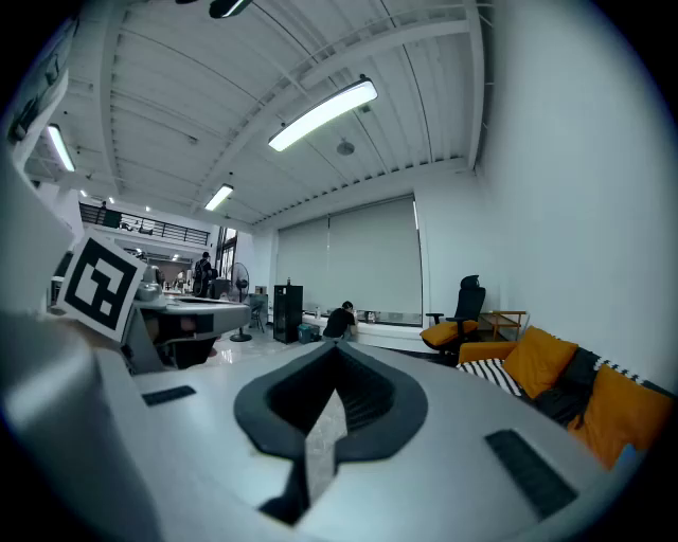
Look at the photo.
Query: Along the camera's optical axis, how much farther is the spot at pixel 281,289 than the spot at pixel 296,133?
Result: roughly 4.8 ft
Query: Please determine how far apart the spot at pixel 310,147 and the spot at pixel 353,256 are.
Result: roughly 6.2 ft
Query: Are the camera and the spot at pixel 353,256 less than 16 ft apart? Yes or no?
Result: yes
